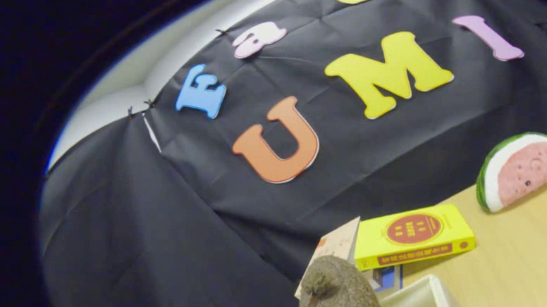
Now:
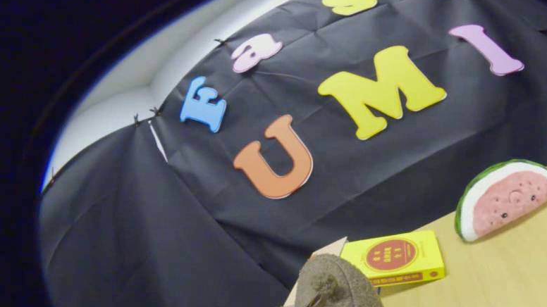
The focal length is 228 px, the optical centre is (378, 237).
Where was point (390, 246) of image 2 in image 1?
[412, 221]
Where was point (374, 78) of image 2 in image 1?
[382, 60]
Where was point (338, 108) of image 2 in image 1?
[346, 88]
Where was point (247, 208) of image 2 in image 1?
[247, 195]
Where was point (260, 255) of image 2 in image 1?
[261, 246]
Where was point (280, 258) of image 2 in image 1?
[283, 248]
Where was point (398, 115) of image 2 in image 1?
[407, 94]
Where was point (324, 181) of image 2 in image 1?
[331, 162]
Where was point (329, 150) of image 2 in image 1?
[336, 130]
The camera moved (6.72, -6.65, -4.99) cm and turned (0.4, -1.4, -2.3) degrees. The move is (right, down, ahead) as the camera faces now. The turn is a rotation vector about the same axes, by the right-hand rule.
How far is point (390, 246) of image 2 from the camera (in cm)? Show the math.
Match in image 1: (412, 221)
Lens distortion: small
With the camera's turn undone = (412, 221) rotated by (-0.4, 1.4, 2.3) degrees = (418, 224)
Parallax in x = 418 − 390 = 28 px
Pixels from centre = 418 − 378 = 40 px
Depth = (focal length × move right − pixels from centre × move ahead) / parallax = (228 × 6.72 − 40 × (-4.99)) / 28 = (1532.16 − (-199.6)) / 28 = 1731.76 / 28 = 61.8 cm
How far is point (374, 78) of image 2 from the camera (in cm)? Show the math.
Match in image 1: (382, 60)
Lens distortion: too large to triangulate
Estimated depth ≈ 58.4 cm
